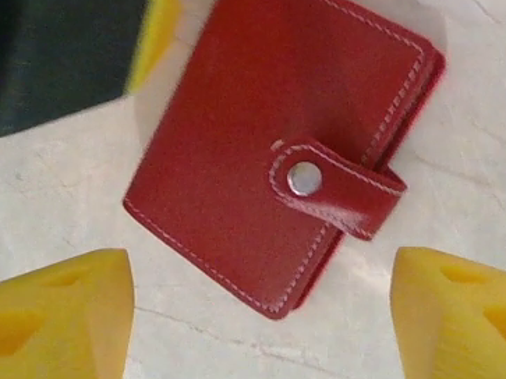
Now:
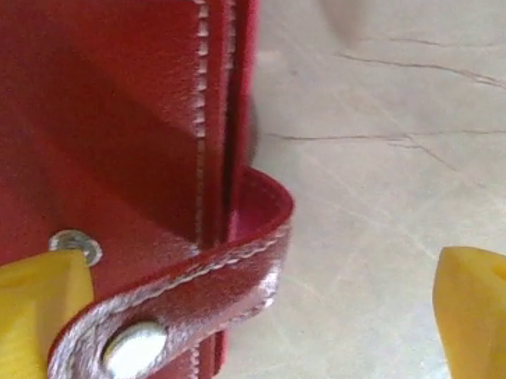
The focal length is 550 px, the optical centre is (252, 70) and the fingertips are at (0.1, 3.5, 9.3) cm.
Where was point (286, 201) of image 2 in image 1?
[404, 184]
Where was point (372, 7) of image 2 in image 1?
[498, 102]
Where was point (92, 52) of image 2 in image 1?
[351, 54]
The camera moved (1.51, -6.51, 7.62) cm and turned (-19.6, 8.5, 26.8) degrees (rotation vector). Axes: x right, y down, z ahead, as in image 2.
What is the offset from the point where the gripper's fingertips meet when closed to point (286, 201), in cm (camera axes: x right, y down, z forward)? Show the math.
Same point in image 1: (404, 184)
Lens distortion: small
Corrected for the turn = (404, 184) rotated by (19.6, -8.5, -26.8) degrees = (313, -61)
Parallax in y = -61 - 201 = -262 px
Pixels from centre = -61 - 70 = -131 px
Depth = (focal length · move down - pixels from centre · move ahead) / parallax = (550 · (-6.51) - (-131) · 7.62) / (-262) = (-3580.5 - (-998.22)) / (-262) = -2582.28 / (-262) = 9.9 cm
Right of the camera = (x - centre x) · depth / focal length = (286 - 252) · 9.9 / 550 = 0.6 cm
Down from the camera = (y - centre y) · depth / focal length = (201 - 70) · 9.9 / 550 = 2.4 cm
Offset = (right, down, depth) - fingertips = (0.6, 2.4, 9.9) - (0.1, 3.5, 9.3) = (0.5, -1.1, 0.6) cm
If I closed now, would that point be between the fingertips? maybe
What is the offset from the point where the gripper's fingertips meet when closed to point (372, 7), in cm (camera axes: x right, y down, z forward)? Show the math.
Same point in image 1: (498, 102)
Lens distortion: small
Corrected for the turn = (498, 102) rotated by (19.6, -8.5, -26.8) degrees = (365, -181)
Parallax in y = -181 - 7 = -188 px
Pixels from centre = -181 - 70 = -251 px
Depth = (focal length · move down - pixels from centre · move ahead) / parallax = (550 · (-6.51) - (-251) · 7.62) / (-188) = (-3580.5 - (-1912.62)) / (-188) = -1667.88 / (-188) = 8.9 cm
Right of the camera = (x - centre x) · depth / focal length = (372 - 252) · 8.9 / 550 = 1.9 cm
Down from the camera = (y - centre y) · depth / focal length = (7 - 70) · 8.9 / 550 = -1.0 cm
Offset = (right, down, depth) - fingertips = (1.9, -1.0, 8.9) - (0.1, 3.5, 9.3) = (1.8, -4.5, -0.4) cm
If I closed now, would that point be between the fingertips? no
